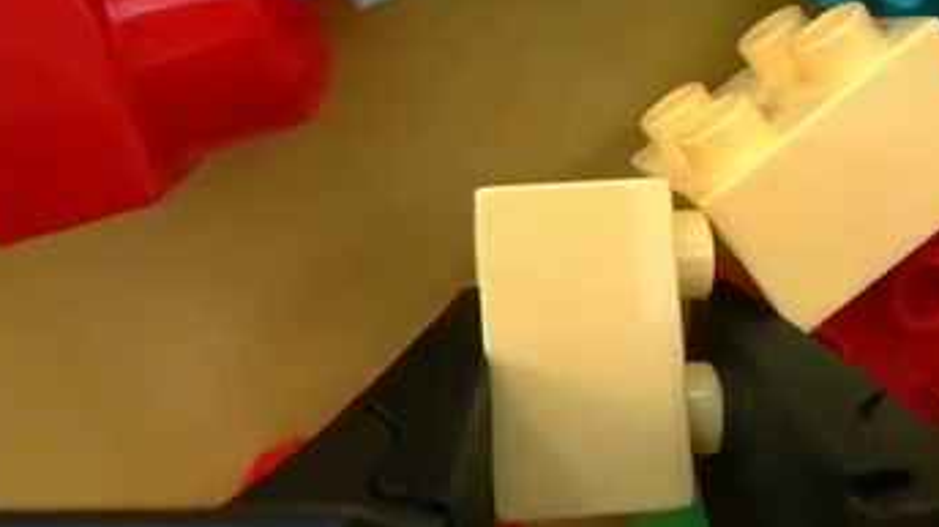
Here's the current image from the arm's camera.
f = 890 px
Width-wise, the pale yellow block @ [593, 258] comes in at 1.9 cm.
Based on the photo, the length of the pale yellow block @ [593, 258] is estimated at 3.1 cm.
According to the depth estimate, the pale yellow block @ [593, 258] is 8.4 cm from the camera.
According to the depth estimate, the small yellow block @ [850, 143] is 9.2 cm from the camera.
